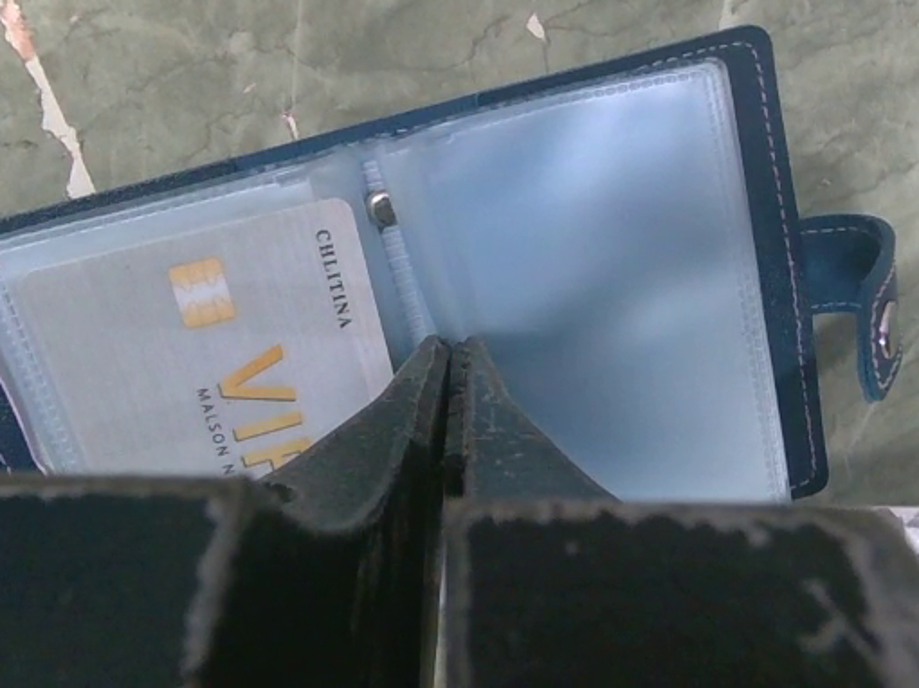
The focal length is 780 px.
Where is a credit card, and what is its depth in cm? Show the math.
Pixel: (202, 332)
Opposite edges: (49, 394), (374, 313)
Apparent span = sqrt((374 - 49)^2 + (394 - 313)^2) = 335 px
True span ≈ 6.0 cm
Depth = focal length * true span / apparent span = 780 * 6.0 / 335 = 14.0 cm
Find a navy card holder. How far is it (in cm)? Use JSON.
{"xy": [584, 233], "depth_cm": 15.1}
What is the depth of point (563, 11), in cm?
14.2
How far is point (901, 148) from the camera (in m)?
0.161
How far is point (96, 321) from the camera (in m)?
0.137
